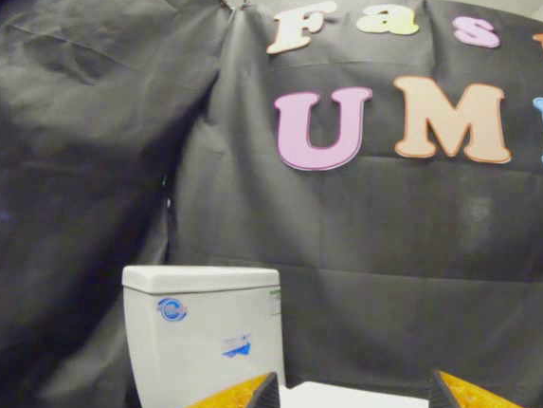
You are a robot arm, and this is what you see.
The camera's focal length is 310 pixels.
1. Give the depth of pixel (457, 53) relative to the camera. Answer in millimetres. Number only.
806
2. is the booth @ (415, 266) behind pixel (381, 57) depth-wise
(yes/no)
No
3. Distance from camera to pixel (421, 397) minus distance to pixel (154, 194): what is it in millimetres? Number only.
-269
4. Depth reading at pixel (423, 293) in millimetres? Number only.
715
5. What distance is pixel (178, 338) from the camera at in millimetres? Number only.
468
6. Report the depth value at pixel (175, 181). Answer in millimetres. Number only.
1005
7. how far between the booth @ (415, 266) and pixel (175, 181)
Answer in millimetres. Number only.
799
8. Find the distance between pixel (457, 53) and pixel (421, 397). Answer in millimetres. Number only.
1277
